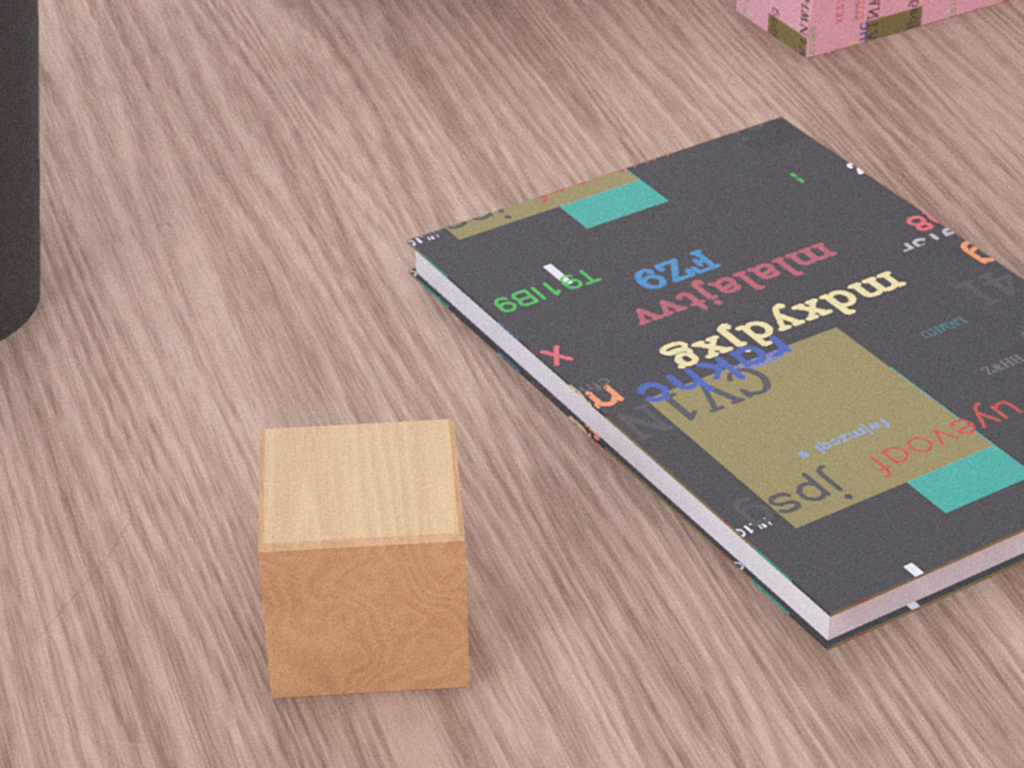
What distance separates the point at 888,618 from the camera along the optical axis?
1.880 feet

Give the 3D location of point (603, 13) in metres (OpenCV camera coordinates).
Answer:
(0.031, -0.125, 0.833)

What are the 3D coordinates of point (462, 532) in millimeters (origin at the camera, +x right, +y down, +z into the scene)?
(-11, 32, 533)

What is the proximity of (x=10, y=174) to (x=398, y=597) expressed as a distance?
0.18m

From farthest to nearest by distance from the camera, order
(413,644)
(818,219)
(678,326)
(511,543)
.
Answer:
1. (818,219)
2. (678,326)
3. (511,543)
4. (413,644)

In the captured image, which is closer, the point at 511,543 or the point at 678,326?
the point at 511,543

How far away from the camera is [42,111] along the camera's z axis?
0.78 metres

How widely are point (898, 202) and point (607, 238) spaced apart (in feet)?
0.28

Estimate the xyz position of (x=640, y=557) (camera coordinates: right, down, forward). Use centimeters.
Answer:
(3.1, 4.2, 59.4)

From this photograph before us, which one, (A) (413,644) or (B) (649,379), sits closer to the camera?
(A) (413,644)

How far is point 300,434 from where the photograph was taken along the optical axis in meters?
0.56

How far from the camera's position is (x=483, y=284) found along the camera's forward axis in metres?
0.67

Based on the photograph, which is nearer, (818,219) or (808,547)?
(808,547)

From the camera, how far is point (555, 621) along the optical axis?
57.5cm

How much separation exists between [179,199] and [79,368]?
3.54 inches

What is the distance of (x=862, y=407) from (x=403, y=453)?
13.3cm

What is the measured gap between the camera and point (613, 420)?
622 millimetres

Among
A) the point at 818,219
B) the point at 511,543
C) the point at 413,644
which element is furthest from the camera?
the point at 818,219

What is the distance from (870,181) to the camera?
71.7 centimetres

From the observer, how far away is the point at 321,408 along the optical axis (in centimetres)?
64.7

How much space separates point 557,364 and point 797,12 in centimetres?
21.0

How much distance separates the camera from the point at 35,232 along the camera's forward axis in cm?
67.3

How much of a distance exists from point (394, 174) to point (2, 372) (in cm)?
14.4
